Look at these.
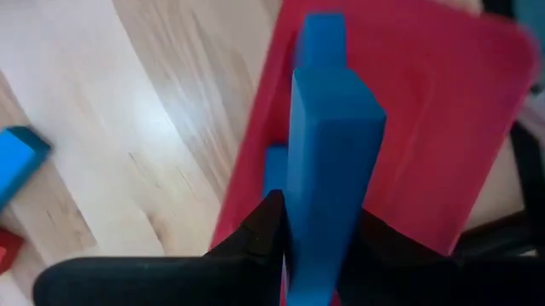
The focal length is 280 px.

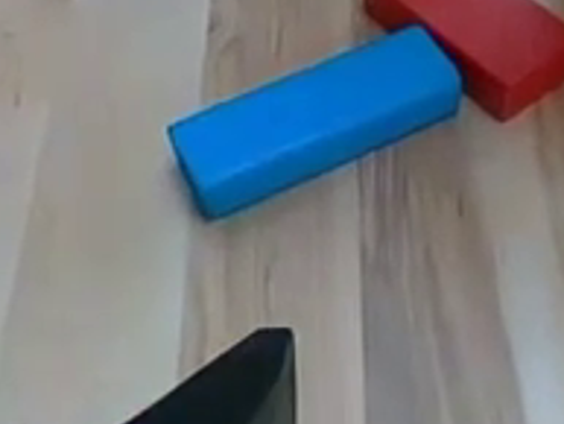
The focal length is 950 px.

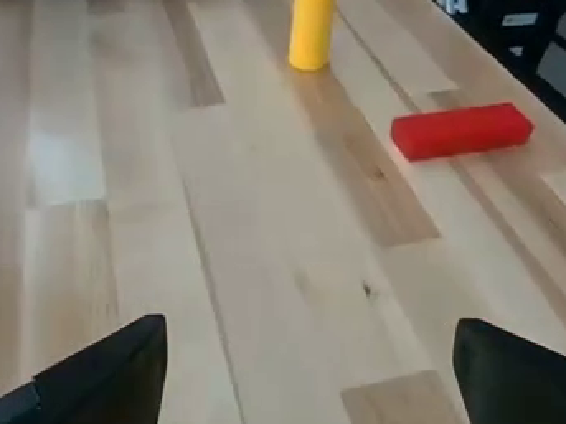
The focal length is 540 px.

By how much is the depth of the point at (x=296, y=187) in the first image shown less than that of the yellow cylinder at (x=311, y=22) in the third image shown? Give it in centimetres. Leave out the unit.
32.4
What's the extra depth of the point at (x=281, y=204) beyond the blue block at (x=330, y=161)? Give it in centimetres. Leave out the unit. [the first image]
3.2
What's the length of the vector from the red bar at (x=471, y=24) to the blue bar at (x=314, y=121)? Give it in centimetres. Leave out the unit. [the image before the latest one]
5.4
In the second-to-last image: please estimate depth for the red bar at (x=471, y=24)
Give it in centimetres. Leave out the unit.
26.0
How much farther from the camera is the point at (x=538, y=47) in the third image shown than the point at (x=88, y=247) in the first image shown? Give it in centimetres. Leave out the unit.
47.8
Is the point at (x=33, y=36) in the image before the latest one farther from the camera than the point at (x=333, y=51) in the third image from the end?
Yes.
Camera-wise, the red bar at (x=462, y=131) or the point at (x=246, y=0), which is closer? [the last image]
red bar at (x=462, y=131)
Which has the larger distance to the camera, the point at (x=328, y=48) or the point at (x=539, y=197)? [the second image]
point at (x=328, y=48)
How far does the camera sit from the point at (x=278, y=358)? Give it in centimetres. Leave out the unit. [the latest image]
23.7
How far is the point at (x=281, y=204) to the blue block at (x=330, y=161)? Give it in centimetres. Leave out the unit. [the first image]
3.7
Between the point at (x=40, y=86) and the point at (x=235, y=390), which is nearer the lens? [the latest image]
point at (x=235, y=390)
